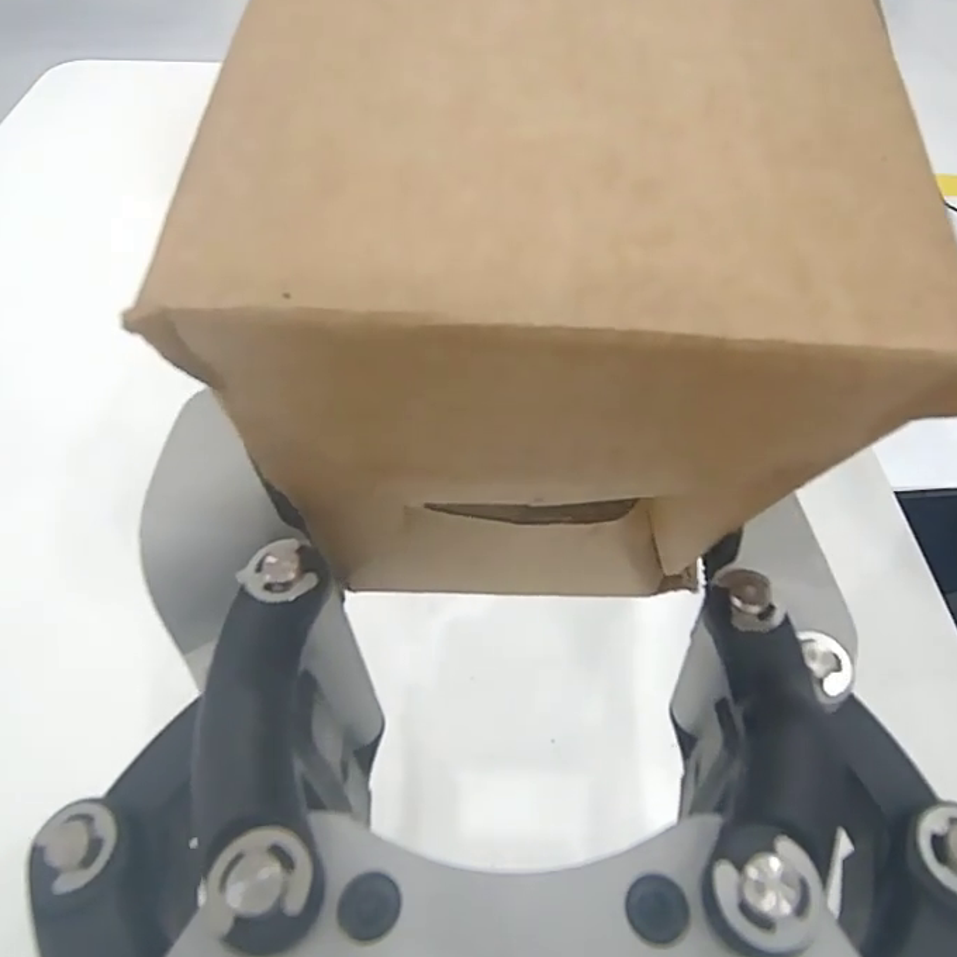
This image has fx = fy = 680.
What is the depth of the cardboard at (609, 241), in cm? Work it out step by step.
Actual size ≈ 7.4 cm
Endpoints: (161, 241), (953, 241)
Size in pixels = 953 − 161 = 792 px
Distance = focal length × actual size ÷ size in pixels = 680 × 7.4 ÷ 792 = 6.4 cm
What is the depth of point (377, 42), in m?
0.072
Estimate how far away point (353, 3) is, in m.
0.075
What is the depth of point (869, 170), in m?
0.067
